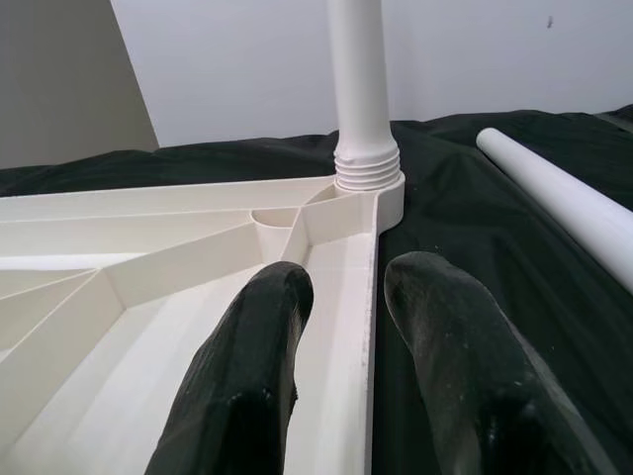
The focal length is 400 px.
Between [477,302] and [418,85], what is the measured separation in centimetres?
48.5

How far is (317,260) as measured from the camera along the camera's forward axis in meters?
0.294

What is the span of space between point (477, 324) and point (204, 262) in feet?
0.827

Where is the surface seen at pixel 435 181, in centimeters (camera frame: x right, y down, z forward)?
(11.6, -4.9, 39.2)

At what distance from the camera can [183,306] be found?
273mm

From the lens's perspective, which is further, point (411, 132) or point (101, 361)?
point (411, 132)

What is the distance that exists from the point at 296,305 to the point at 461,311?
0.030m

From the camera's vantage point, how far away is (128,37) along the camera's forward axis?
547 mm

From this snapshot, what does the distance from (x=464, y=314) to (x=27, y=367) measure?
0.238 metres

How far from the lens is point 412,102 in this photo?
1.678 feet

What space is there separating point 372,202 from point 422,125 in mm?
261

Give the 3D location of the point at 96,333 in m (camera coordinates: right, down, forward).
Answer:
(-0.142, 0.066, 0.254)

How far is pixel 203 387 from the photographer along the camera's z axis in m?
0.061

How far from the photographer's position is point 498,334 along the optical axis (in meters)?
0.065

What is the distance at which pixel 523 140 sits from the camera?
1.547 feet

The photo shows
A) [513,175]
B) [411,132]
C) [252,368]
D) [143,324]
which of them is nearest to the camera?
[252,368]

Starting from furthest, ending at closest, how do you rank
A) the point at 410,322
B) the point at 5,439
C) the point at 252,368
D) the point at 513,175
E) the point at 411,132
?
the point at 411,132
the point at 513,175
the point at 5,439
the point at 410,322
the point at 252,368

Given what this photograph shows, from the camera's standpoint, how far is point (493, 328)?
0.065 metres

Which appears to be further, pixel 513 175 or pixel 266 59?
pixel 266 59

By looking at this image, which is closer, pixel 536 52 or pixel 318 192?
pixel 318 192

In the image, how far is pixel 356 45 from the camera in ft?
0.944

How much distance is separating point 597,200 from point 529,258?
0.197 ft

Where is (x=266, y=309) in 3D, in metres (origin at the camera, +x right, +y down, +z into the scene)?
(-0.009, 0.014, 0.072)
